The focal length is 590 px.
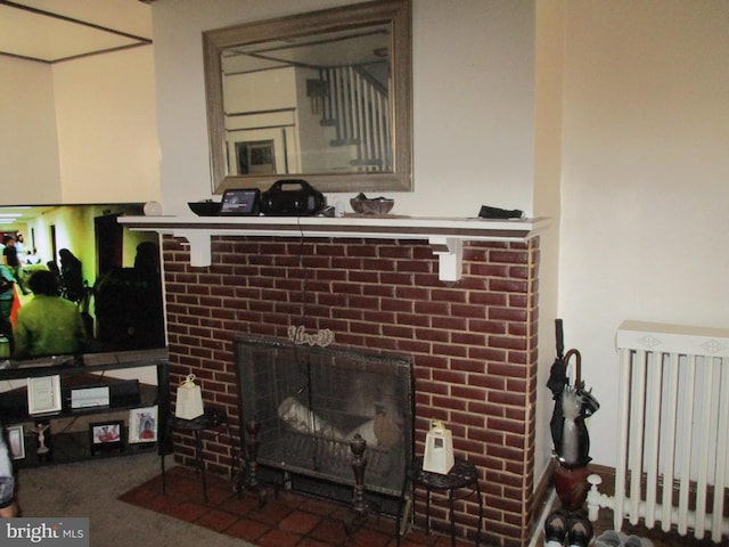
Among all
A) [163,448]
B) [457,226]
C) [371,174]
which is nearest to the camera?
[457,226]

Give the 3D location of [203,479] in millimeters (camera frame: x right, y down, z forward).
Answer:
(-743, 947, 2734)

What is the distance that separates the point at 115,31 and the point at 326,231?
202 centimetres

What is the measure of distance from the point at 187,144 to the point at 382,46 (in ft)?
3.54

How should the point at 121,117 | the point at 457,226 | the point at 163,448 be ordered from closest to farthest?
the point at 457,226 → the point at 163,448 → the point at 121,117

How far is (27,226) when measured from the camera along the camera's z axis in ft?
10.1

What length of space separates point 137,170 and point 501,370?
107 inches

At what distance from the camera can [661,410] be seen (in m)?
2.53

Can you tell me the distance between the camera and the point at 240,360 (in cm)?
281

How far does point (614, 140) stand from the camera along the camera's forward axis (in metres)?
2.49

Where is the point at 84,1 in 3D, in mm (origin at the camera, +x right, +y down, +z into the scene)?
(-1282, -1246, 2721)

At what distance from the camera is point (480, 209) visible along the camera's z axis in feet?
7.20

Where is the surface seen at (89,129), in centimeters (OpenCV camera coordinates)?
(-183, -96, 394)

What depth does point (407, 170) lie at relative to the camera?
90.4 inches

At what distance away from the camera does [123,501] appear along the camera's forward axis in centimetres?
276

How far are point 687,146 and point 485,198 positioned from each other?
2.92 feet

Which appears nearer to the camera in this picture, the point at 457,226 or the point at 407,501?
the point at 457,226

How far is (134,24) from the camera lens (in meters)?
3.17

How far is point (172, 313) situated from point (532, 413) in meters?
1.82

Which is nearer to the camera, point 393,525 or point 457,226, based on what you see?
point 457,226

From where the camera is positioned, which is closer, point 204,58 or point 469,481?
point 469,481

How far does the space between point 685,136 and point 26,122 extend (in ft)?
12.6

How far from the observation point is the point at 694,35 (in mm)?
2309
